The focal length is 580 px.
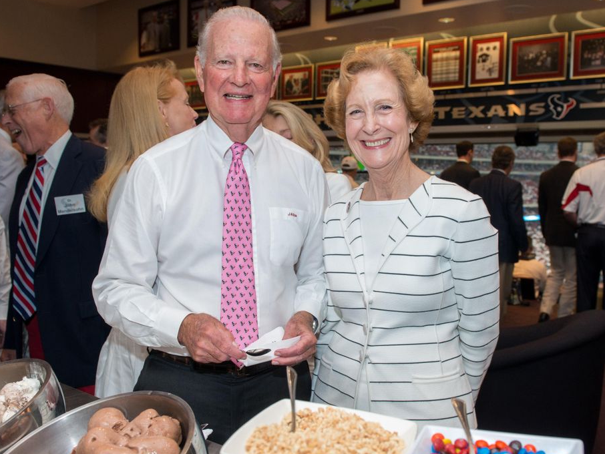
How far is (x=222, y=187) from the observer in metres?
1.65

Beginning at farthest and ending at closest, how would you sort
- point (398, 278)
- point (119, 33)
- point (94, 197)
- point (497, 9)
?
point (119, 33) → point (497, 9) → point (94, 197) → point (398, 278)

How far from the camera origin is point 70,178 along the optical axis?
2.62m

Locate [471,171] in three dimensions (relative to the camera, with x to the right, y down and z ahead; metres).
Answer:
(1.86, -0.61, 6.42)

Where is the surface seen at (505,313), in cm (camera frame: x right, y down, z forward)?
(233, 99, 668)

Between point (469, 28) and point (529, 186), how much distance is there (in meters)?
2.07

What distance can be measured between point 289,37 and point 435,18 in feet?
5.46

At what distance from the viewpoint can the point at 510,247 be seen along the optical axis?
597cm

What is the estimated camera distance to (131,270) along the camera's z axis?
1.55 metres

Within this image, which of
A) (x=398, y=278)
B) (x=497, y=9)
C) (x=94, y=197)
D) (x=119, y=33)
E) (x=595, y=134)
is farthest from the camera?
(x=119, y=33)

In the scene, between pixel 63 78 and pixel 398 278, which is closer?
pixel 398 278

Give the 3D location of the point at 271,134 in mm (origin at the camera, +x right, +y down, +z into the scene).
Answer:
(-98, -292, 1848)

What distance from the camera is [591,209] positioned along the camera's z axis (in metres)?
5.23

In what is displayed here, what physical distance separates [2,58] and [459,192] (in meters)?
7.88

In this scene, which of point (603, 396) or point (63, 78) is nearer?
point (603, 396)

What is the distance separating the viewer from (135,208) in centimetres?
157

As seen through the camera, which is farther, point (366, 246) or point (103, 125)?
point (103, 125)

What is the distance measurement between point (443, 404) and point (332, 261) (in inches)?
18.8

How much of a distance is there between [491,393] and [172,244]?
1.87 m

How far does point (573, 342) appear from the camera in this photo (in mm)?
2717

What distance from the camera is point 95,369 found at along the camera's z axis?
8.53 ft

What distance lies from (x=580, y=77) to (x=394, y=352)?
5429mm

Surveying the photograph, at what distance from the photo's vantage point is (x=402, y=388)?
4.96 ft
